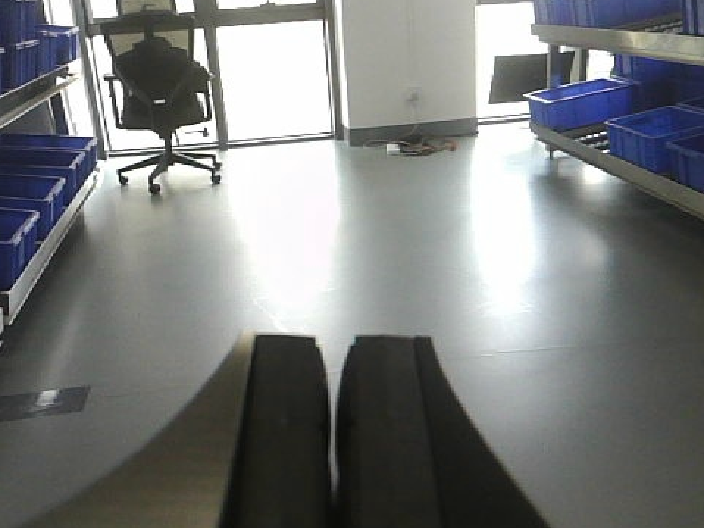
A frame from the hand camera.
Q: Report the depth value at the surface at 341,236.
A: The depth is 315.0 centimeters.
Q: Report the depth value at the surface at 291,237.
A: The depth is 316.7 centimeters.
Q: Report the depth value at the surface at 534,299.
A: The depth is 242.9 centimeters.
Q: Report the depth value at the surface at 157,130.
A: The depth is 397.8 centimeters.
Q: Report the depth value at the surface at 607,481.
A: The depth is 157.5 centimeters.
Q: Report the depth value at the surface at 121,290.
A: The depth is 269.1 centimeters.
